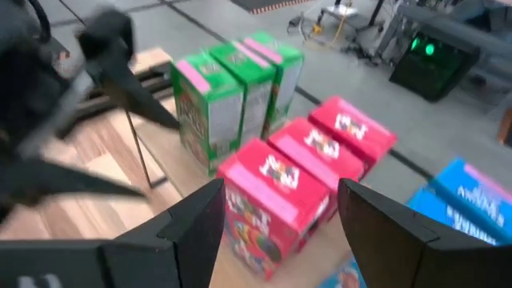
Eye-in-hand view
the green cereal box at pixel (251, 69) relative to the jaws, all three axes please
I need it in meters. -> 0.02 m to the left, 0.04 m up, 0.18 m forward.
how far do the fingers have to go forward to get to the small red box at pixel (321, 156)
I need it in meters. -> About 0.09 m.
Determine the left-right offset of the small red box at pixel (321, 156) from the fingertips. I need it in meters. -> 0.04 m to the right.
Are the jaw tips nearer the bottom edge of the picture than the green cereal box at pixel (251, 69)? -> Yes.
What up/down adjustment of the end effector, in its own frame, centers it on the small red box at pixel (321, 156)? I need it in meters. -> 0.02 m down.
